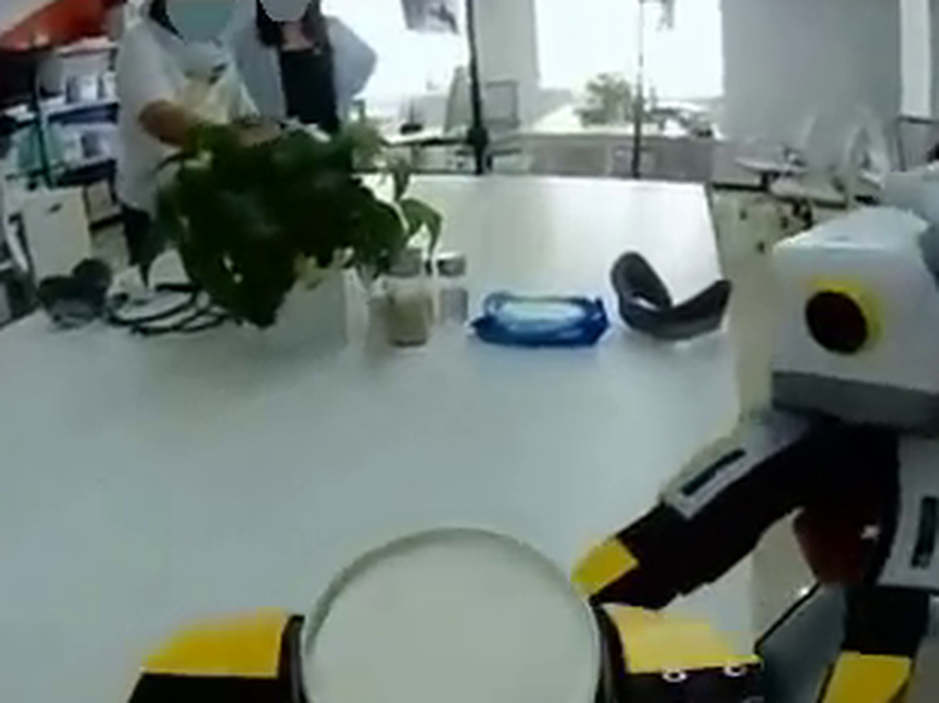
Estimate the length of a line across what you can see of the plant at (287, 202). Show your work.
Actual size ≈ 30.9 cm
Opposite edges: (178, 251), (393, 155)
Size in the image = √((393 - 178)² + (251 - 155)²) = 235 px
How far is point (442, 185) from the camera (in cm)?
189.6
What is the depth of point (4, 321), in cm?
259.3
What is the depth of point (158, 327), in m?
0.941
